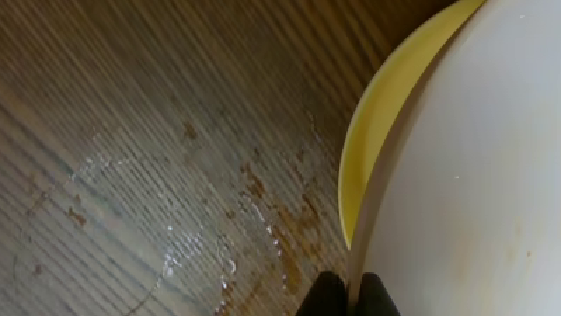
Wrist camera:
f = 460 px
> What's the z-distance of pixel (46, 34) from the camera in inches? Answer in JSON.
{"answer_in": 8.8}
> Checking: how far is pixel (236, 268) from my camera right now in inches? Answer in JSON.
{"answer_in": 9.9}
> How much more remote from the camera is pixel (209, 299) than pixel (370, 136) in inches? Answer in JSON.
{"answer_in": 2.4}
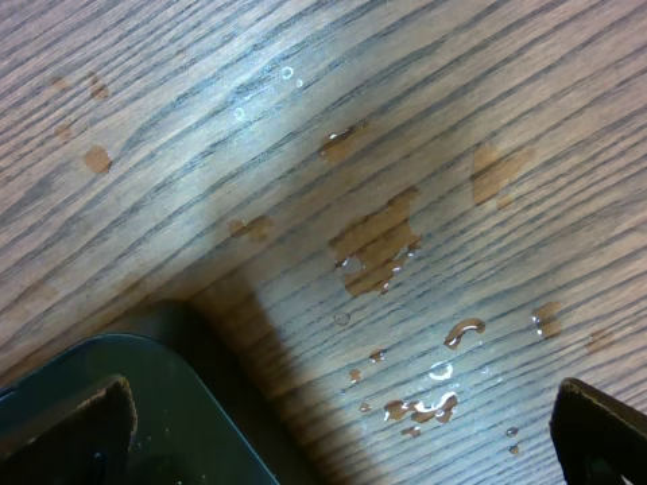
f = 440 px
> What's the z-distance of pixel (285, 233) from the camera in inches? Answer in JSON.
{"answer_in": 6.5}
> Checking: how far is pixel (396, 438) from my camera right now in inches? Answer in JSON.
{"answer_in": 7.4}
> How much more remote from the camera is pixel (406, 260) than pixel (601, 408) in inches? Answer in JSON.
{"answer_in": 3.6}
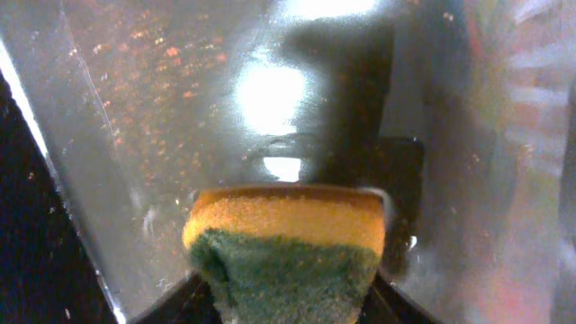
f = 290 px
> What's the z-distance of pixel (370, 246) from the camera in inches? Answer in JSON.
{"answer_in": 2.8}
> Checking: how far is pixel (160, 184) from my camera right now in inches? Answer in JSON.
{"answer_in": 3.7}
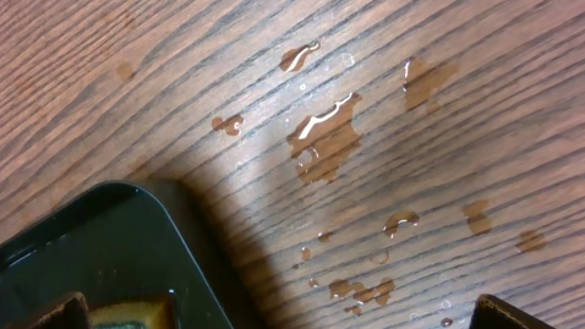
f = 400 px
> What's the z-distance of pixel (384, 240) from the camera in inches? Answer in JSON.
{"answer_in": 7.6}
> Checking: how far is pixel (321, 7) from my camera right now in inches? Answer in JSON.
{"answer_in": 7.1}
